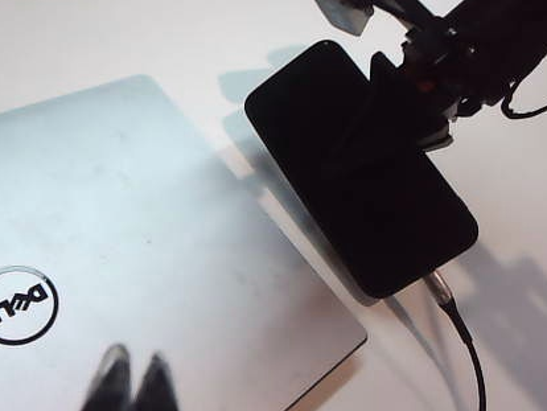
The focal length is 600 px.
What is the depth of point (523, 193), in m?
0.512
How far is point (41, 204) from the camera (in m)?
0.329
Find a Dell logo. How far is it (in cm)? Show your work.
Position in the image: (15, 312)
Endpoints: (15, 266), (15, 344)
Size in the image = 344 - 266 = 78 px
Actual size ≈ 3.9 cm
Depth = focal length * actual size / size in the image = 600 * 3.9 / 78 = 30.0 cm
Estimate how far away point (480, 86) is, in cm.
34.4
